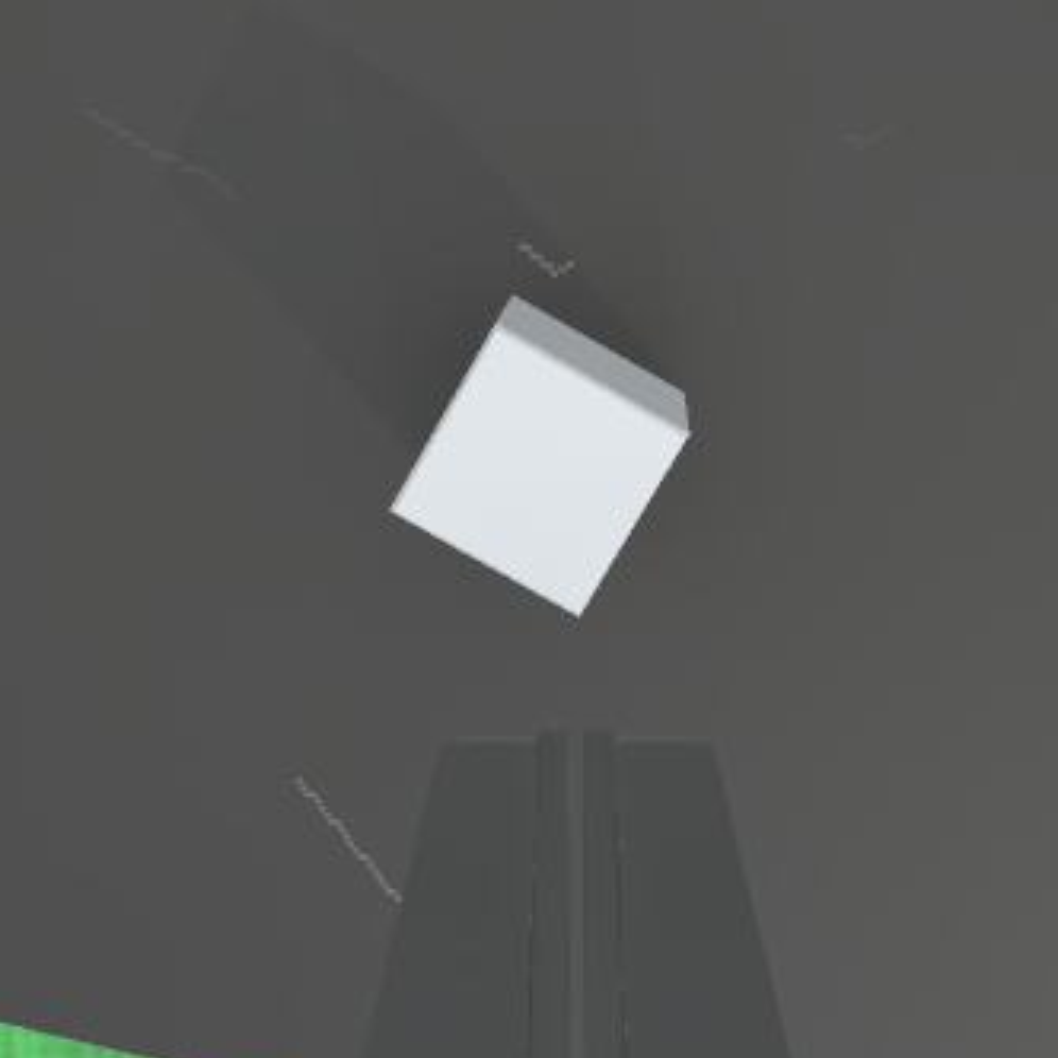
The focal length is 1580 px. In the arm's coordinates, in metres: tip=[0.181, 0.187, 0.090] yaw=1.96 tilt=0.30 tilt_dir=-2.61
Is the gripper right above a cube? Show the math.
Cube: pixel (546, 457)
Going straight down, the gripper lands at: (598, 544)
Offset right in the image ≈ -0.005 m
Offset up in the image ≈ 0.014 m
Image right, in the arm's axes = (cos(yaw), sin(yaw)) = (cos(1.96), sin(1.96)) = (-0.379, 0.925)
Image up, in the arm's axes = (-sin(yaw), cos(yaw)) = (-0.925, -0.379)
Move = offset right × image right + offset up × image up = -0.005 × (-0.379, 0.925) + 0.014 × (-0.925, -0.379) = (-0.011, -0.010) m
Goal = tip + move = (0.181, 0.187) + (-0.011, -0.010) = (0.170, 0.177) m
Length of the move = √((-0.011)² + (-0.010)²) = 0.015 m
Lined up (within 0.02 m)? 0.015 < 0.02, so yes
